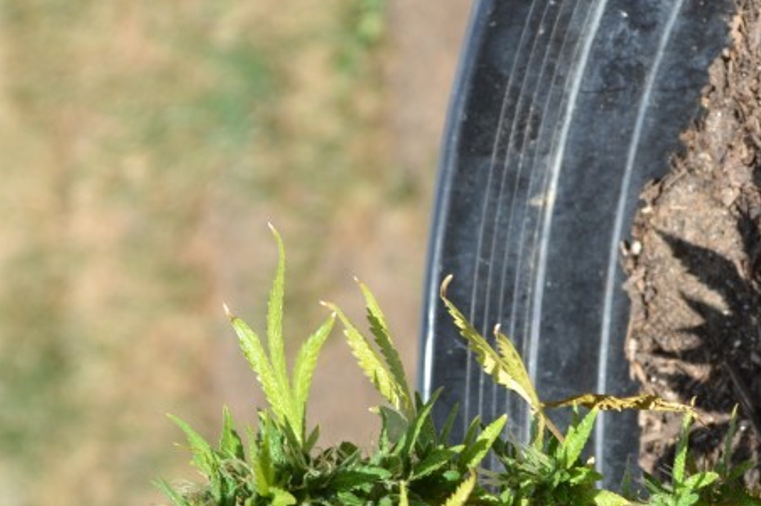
(1) Distance of the green serrated leaf seen at (277, 317) from the lens, in cm? Round it.
Solution: Roughly 63 cm.
(2) How far is the point at (532, 44) beyond the cannabis plant seen at (432, 496) as seen from the camera, in cm? Round it.
Solution: About 11 cm.
(3) The point at (665, 199) — depth, in cm? Round it.
Solution: Depth: 77 cm.
(4) What's the depth to the point at (618, 456), in cm? Round it.
Solution: The camera is 77 cm from the point at (618, 456).
(5) Guess how far the point at (731, 425) is from the lens. Use cm. Round it.
Solution: Maybe 73 cm.
(6) Between the point at (532, 44) and the cannabis plant seen at (432, 496), what's the distance, in cm? Round it.
Solution: It comes to 18 cm.
(7) Straight-line distance, the point at (731, 425) to the green serrated leaf seen at (277, 317), in cm? Round it.
Solution: My estimate is 15 cm.
